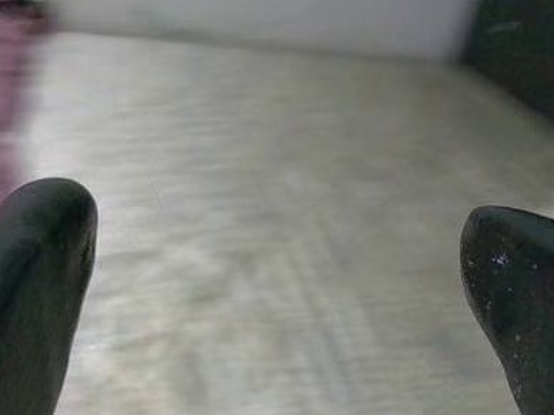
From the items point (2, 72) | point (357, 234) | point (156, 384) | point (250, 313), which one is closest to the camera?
point (156, 384)

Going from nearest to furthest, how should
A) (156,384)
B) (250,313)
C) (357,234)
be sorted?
(156,384) → (250,313) → (357,234)

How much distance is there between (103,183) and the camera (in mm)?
786

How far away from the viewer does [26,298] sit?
70mm

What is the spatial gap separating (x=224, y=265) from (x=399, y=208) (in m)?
0.32

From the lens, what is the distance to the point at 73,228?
88mm

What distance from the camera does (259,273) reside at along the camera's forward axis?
2.280 feet

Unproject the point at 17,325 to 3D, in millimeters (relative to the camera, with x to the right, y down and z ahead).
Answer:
(-31, 14, 68)

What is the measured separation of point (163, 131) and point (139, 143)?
6.0 centimetres

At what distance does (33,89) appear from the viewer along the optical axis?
978mm

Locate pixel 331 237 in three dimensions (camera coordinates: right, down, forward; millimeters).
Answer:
(72, 39, 789)

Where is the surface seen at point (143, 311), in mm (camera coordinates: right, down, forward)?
(-140, 108, 606)

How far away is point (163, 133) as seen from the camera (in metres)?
0.94

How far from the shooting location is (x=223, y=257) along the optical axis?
0.71 metres

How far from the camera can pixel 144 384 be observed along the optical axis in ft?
1.74

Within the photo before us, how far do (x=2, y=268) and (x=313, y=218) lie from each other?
75.3 centimetres

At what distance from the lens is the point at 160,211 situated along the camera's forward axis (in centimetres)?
75.9

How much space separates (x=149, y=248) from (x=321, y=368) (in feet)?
0.81

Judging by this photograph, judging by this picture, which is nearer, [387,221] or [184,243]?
[184,243]

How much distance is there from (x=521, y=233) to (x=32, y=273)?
0.224ft

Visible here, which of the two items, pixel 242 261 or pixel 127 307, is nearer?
pixel 127 307

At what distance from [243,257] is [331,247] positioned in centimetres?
12.5
